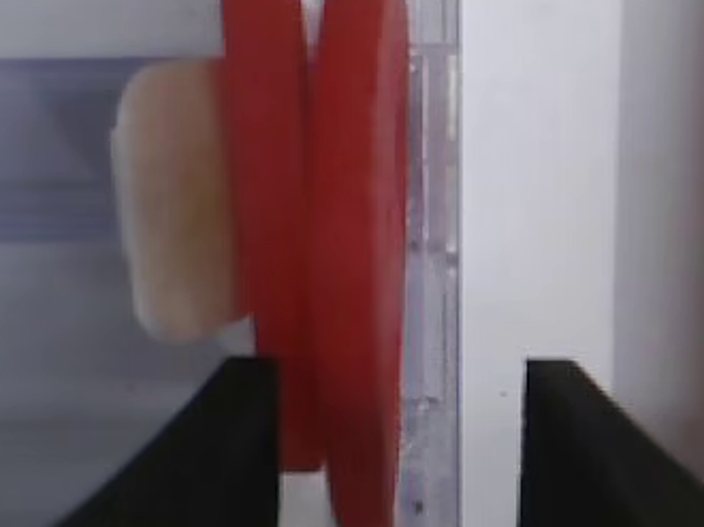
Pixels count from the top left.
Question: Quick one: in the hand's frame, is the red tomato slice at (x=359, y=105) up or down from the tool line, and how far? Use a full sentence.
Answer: The up/down move of the end effector in its own frame that lines it up with the red tomato slice at (x=359, y=105) is 3.8 cm up.

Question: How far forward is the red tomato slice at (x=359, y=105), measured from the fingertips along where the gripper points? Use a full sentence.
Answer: To be level with the red tomato slice at (x=359, y=105), the gripper must still advance 0.6 cm.

